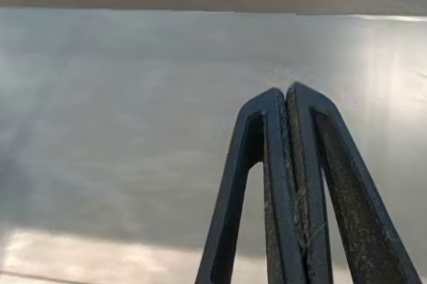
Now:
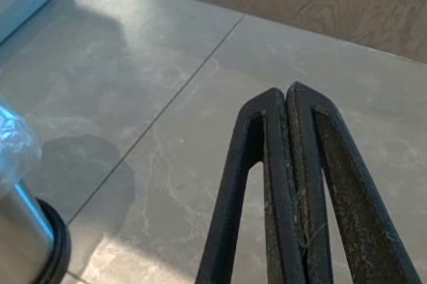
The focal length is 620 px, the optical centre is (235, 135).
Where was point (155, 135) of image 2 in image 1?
[35, 130]
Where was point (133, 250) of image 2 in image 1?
[43, 232]
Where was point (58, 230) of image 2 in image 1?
out of view
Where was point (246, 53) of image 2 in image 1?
[100, 41]
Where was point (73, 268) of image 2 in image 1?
out of view
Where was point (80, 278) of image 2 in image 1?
out of view
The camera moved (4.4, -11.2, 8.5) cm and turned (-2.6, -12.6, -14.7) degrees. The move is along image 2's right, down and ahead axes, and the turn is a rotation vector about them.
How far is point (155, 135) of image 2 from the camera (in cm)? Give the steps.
Match in image 1: (35, 130)
Lens distortion: small
Without the rotation = (35, 130) rotated by (2.6, 12.6, 14.7) degrees = (187, 71)
Disparity in y = 71 − 135 = -64 px
Pixels from centre = 71 − 135 = -64 px
Depth = (focal length × move down − pixels from centre × move ahead) / disparity = (620 × (-11.2) − (-64) × 8.5) / (-64) = (-6944 − (-544)) / (-64) = -6400 / (-64) = 100.0 cm
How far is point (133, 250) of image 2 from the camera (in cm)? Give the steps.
Match in image 1: (43, 232)
Lens distortion: small
Without the rotation = (43, 232) rotated by (2.6, 12.6, 14.7) degrees = (171, 168)
Disparity in y = 168 − 250 = -82 px
Pixels from centre = 168 − 135 = 33 px
Depth = (focal length × move down − pixels from centre × move ahead) / disparity = (620 × (-11.2) − 33 × 8.5) / (-82) = (-6944 − 280.5) / (-82) = -7224.5 / (-82) = 88.1 cm
